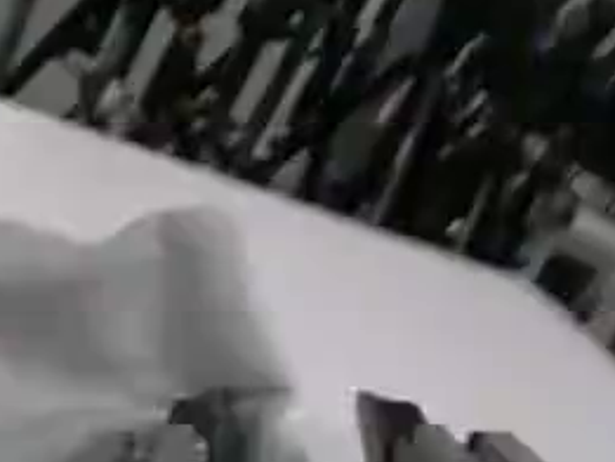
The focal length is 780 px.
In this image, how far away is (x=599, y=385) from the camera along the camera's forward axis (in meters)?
0.631

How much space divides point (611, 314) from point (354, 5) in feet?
2.337

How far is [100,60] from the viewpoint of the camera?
99.4cm

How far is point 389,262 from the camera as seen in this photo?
61.1cm

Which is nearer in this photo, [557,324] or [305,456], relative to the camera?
[305,456]

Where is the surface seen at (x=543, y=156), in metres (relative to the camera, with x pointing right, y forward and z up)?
(0.431, 1.472, 0.138)

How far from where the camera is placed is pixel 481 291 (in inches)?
27.05

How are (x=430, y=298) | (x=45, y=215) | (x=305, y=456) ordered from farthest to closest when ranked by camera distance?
(x=430, y=298) → (x=45, y=215) → (x=305, y=456)

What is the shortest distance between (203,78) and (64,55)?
0.680 feet

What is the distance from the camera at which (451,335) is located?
21.38 inches

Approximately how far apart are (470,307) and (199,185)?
0.795ft

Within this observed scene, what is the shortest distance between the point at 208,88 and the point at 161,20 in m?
0.146

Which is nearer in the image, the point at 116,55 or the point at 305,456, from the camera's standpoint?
the point at 305,456

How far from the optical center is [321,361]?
15.86 inches

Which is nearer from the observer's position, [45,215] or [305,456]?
[305,456]

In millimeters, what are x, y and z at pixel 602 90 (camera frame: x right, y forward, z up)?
(527, 1439, 253)

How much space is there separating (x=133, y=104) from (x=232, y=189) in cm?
48.2

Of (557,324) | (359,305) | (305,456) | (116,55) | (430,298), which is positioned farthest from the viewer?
(116,55)

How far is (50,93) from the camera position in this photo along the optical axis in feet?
3.875

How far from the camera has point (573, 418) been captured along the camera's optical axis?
533 mm

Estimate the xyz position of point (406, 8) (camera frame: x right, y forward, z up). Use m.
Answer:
(0.179, 1.447, 0.411)

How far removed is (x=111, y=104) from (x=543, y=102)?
90.8cm

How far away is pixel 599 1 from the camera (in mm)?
1757
